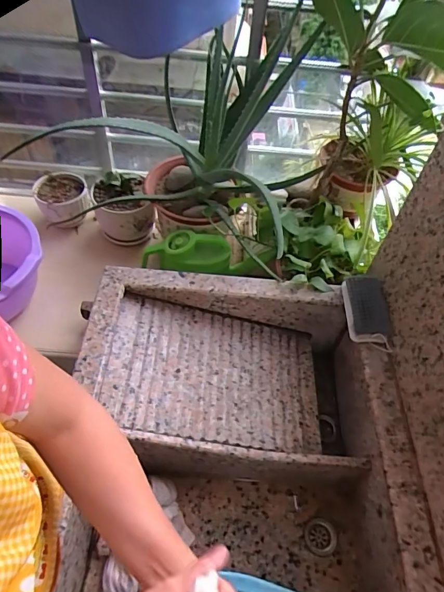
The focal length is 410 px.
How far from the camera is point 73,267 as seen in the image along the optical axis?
1.085 meters

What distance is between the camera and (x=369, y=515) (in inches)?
27.45

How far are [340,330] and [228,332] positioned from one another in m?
0.243

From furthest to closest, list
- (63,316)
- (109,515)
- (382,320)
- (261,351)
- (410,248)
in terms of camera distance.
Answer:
(63,316), (261,351), (382,320), (410,248), (109,515)

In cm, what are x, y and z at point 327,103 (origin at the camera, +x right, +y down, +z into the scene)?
(25.5, -46.3, 98.3)

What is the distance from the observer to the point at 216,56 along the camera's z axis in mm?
903

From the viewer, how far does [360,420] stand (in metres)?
0.762

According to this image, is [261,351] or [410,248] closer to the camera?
[410,248]

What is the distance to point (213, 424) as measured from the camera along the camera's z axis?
0.710 metres

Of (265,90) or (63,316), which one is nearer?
(265,90)

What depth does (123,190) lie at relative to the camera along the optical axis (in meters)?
1.076

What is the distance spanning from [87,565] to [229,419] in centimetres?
33.9

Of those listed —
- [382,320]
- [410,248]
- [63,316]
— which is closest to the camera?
[410,248]

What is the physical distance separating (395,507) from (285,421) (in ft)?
0.759

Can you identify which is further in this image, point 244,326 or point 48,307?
point 48,307

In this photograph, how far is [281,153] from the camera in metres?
1.118

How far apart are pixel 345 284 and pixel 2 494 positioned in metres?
0.674

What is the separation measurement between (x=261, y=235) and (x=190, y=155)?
9.87 inches

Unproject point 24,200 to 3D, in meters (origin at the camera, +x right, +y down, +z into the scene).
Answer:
(-0.583, -0.282, 1.204)

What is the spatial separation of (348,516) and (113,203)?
0.857 meters

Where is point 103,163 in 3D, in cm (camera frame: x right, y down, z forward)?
(-33.9, -37.9, 116.4)

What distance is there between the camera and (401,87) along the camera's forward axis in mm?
732

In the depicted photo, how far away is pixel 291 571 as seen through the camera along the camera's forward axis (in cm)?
70.7
